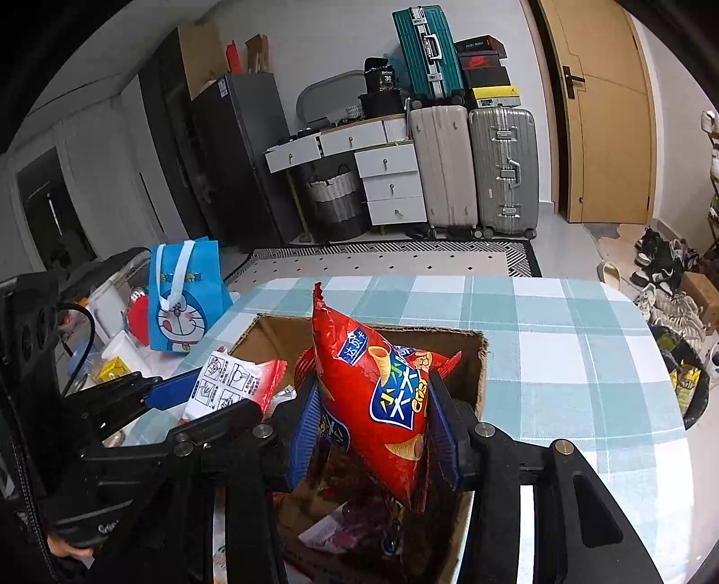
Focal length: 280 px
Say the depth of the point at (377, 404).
97 mm
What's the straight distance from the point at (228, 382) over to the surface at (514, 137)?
1687 mm
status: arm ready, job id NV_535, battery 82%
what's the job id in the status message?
the job id is NV_535.
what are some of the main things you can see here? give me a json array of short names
["snack bag", "cardboard box", "table", "gift bag", "suitcases", "drawers", "door", "shoes", "rug"]
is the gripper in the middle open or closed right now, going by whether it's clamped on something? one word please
closed
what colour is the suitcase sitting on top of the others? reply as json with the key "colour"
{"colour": "teal"}
